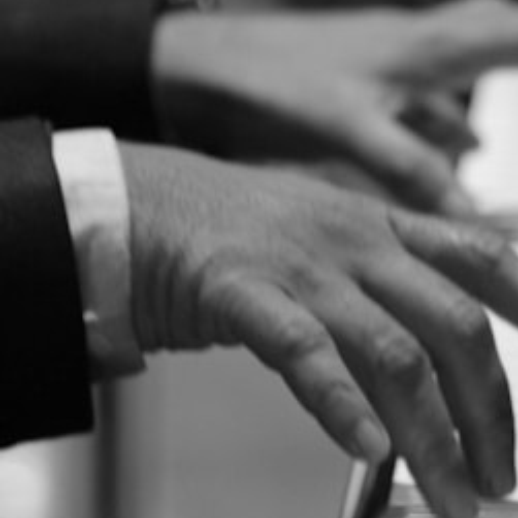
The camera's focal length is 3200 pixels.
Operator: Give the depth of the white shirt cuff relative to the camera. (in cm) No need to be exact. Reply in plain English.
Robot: Roughly 95 centimeters.
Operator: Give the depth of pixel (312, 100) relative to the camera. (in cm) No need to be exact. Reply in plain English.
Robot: Roughly 124 centimeters.
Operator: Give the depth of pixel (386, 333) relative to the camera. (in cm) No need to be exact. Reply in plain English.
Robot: Roughly 93 centimeters.
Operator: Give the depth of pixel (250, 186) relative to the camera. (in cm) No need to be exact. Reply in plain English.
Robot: Roughly 97 centimeters.
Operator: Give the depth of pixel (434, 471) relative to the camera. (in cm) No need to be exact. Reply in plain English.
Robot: Roughly 95 centimeters.
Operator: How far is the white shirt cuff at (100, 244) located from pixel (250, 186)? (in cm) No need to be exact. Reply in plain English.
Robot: roughly 5 centimeters
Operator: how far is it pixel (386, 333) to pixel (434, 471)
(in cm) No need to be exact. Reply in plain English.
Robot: I get 4 centimeters.
